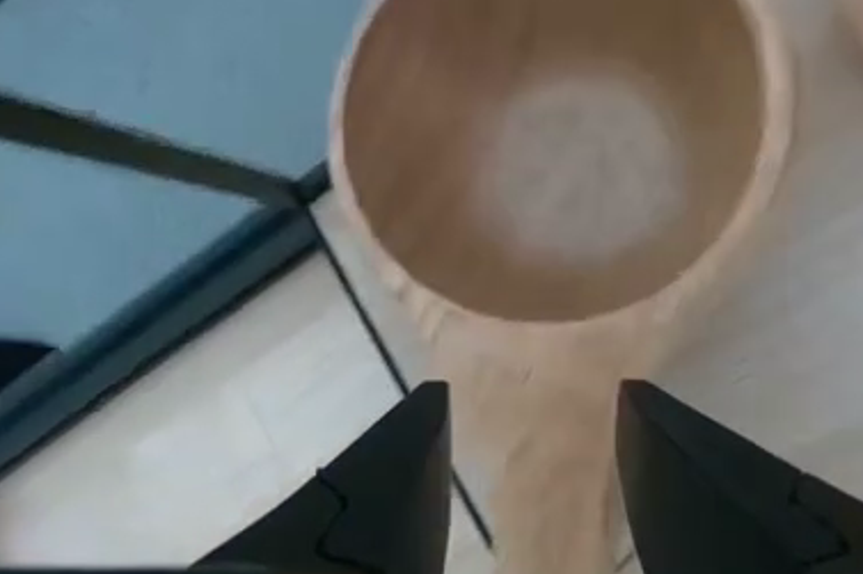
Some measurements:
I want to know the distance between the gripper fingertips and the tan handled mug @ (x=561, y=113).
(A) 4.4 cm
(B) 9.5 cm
(B) 9.5 cm
